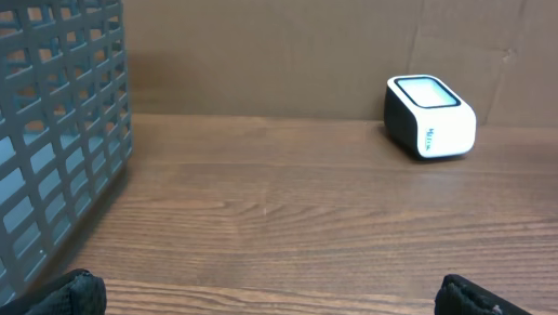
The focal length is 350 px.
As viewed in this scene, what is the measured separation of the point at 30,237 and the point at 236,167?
0.258m

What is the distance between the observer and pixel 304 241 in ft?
1.146

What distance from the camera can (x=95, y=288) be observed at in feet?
0.308

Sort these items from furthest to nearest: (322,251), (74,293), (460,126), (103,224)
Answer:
(460,126), (103,224), (322,251), (74,293)

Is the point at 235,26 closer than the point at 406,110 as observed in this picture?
No

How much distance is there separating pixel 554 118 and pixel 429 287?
47.9 centimetres

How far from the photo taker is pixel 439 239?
0.355 m

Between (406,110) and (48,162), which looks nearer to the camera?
(48,162)

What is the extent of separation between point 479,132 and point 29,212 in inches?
24.04

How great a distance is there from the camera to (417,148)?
476 mm

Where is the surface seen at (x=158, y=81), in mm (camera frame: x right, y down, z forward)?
(-214, -134, 617)

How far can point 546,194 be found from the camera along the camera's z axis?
0.428m

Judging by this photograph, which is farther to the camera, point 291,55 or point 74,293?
point 291,55

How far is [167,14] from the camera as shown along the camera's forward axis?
0.562 meters

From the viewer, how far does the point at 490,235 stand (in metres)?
0.362

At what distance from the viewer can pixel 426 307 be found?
0.932ft

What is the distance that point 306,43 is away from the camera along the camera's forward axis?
1.868 feet

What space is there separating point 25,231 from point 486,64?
24.92 inches

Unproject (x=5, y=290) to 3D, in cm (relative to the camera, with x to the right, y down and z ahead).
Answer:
(-17.9, 8.7, 22.1)

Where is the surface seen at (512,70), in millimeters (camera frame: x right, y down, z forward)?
(369, -137, 568)

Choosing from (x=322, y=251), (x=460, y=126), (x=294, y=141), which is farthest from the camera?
(x=294, y=141)

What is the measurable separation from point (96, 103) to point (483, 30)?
1.791ft

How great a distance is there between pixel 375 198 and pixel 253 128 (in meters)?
0.246
